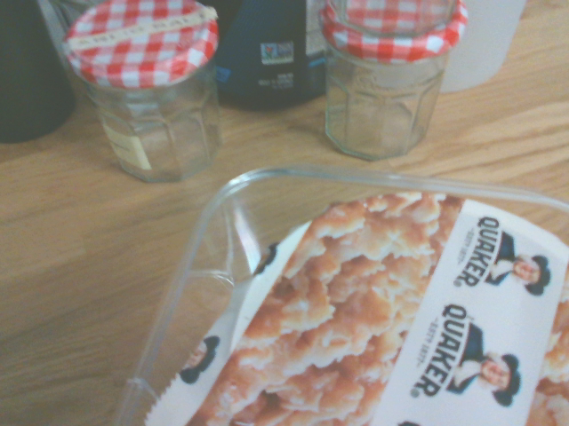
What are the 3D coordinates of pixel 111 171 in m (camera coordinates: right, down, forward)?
(-0.133, -0.028, 0.414)

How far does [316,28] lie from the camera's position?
0.39 metres

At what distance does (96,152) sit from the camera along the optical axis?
0.43 meters

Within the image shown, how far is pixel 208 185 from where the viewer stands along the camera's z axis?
1.321ft

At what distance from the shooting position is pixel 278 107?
1.486 ft

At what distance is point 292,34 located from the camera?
1.288 ft

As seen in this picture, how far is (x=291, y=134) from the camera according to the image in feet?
1.43

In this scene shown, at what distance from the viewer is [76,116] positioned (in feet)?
1.51

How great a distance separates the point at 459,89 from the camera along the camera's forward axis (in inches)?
17.96

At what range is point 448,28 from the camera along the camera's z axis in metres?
0.34

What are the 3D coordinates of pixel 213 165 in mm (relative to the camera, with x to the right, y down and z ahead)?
(-55, -33, 416)
